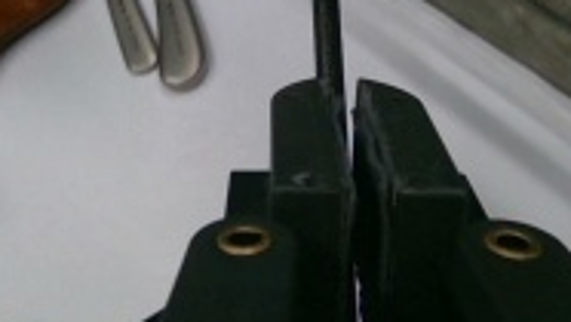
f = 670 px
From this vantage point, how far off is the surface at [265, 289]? 6 centimeters.
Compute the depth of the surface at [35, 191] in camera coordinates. 23 centimeters.
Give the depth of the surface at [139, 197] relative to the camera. 22 centimeters.
